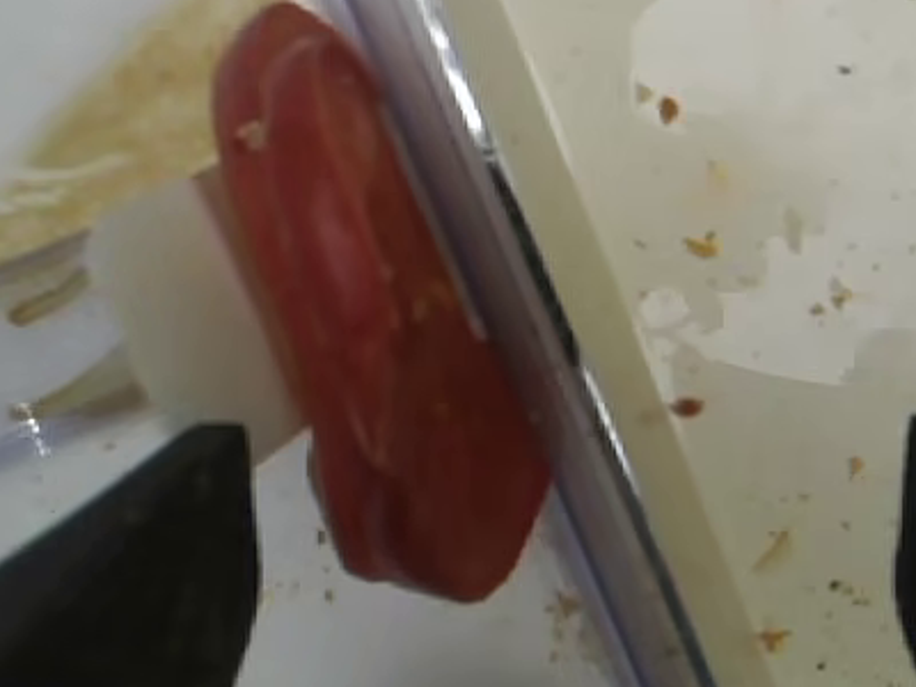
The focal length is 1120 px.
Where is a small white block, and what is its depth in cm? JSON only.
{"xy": [186, 314], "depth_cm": 14.7}
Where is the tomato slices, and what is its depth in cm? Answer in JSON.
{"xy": [381, 344], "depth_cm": 14.7}
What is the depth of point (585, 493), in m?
0.206
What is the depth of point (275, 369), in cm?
15.5
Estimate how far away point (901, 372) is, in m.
0.204
